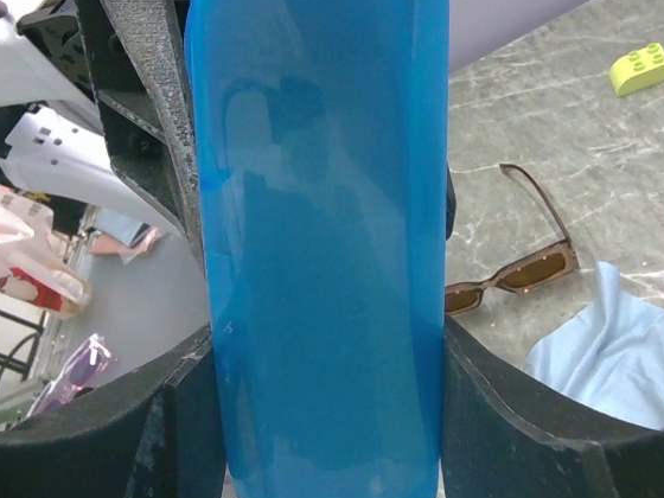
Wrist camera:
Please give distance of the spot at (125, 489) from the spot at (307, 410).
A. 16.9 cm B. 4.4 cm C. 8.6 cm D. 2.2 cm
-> B
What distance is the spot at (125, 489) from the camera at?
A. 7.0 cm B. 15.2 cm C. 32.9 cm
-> A
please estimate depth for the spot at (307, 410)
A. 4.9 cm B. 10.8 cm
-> B
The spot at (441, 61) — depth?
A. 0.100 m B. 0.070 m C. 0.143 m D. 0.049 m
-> A
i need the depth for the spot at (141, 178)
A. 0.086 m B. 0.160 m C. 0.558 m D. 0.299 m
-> B
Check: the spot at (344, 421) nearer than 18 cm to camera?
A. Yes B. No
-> A
